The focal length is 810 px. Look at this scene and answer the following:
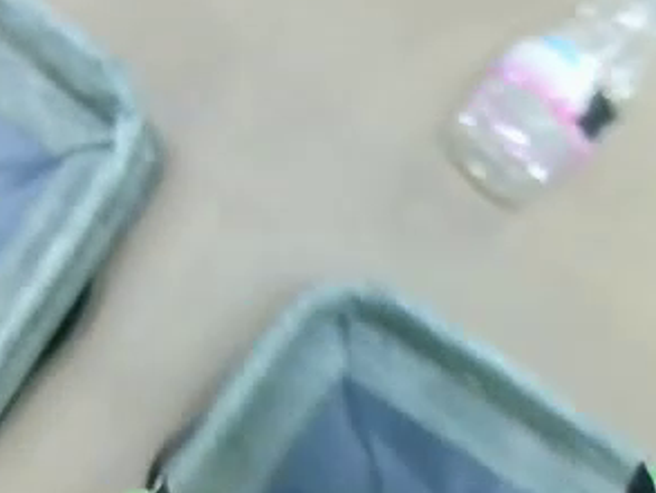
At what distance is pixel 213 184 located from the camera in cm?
37.0

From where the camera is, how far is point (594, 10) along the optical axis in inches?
16.33

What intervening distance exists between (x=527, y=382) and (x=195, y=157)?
0.18m

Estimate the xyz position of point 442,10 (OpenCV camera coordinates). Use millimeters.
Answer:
(56, -119, 398)

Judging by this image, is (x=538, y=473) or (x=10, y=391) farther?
(x=538, y=473)

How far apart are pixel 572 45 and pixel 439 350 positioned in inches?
5.94

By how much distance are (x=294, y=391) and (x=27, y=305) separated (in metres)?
0.13

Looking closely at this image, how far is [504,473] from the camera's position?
36.9cm

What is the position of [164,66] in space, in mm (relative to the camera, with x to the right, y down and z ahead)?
(-76, -84, 373)

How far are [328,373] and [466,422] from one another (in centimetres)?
6.8

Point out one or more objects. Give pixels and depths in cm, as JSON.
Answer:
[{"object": "bottle", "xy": [567, 79], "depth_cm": 34.9}]

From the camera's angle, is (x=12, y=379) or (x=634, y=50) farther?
(x=634, y=50)

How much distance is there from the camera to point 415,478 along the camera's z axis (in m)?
0.36

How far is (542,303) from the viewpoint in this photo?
1.276ft

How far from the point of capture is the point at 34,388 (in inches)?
13.63

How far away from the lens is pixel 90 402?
350mm

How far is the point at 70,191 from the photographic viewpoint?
0.35 m

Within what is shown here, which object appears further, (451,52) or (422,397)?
(451,52)
